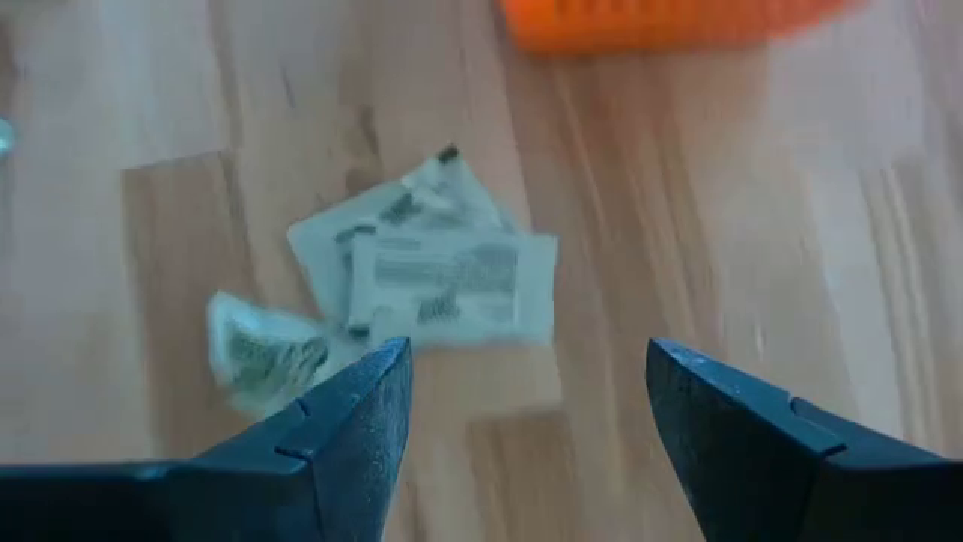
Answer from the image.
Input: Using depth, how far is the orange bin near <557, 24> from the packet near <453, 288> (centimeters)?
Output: 8.1
